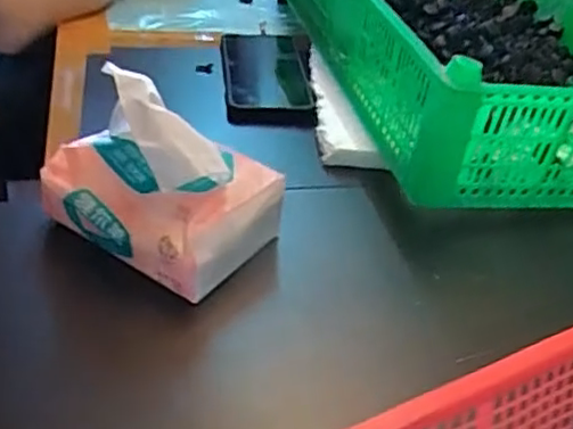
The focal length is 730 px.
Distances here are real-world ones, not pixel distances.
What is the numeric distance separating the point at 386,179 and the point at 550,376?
269 mm

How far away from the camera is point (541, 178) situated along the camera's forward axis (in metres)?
0.562

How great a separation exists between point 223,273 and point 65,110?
1.262ft

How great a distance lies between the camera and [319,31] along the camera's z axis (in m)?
0.760

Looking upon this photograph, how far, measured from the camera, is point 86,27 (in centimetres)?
74.4

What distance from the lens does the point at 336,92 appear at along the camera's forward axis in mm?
662

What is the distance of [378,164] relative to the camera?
59.9 centimetres

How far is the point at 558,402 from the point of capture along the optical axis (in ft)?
1.205

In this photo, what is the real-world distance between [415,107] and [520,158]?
87mm

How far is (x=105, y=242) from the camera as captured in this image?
1.560ft

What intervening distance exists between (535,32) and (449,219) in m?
0.340

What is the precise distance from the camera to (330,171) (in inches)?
23.64

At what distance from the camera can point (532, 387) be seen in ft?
1.146

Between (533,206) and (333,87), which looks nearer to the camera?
(533,206)

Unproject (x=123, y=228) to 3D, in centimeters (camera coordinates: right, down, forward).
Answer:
(-9.9, 0.8, 44.9)

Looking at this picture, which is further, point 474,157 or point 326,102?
point 326,102

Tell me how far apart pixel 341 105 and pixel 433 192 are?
14.4cm

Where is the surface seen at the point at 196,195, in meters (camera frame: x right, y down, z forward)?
(-0.055, -0.012, 0.453)

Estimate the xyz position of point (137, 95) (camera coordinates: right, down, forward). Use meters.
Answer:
(-0.090, -0.072, 0.443)

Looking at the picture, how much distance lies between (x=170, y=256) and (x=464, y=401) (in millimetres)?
202
